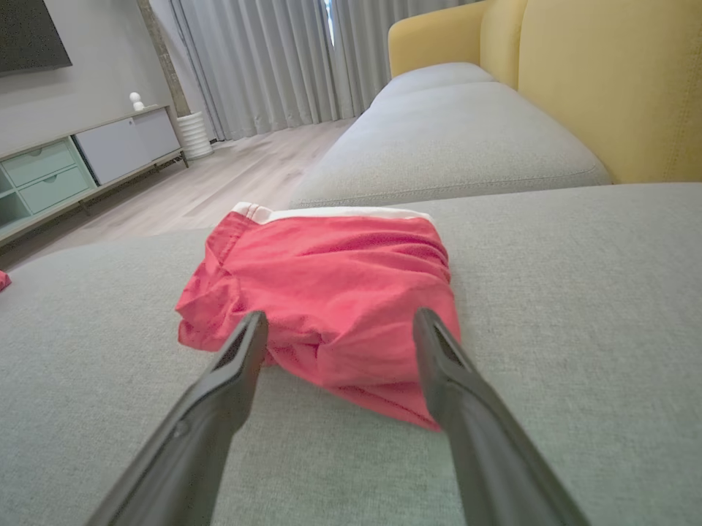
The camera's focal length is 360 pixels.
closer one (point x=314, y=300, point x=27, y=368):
point x=314, y=300
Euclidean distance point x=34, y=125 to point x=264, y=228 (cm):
280.5
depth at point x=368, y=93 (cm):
348.1
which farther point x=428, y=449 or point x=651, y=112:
point x=651, y=112
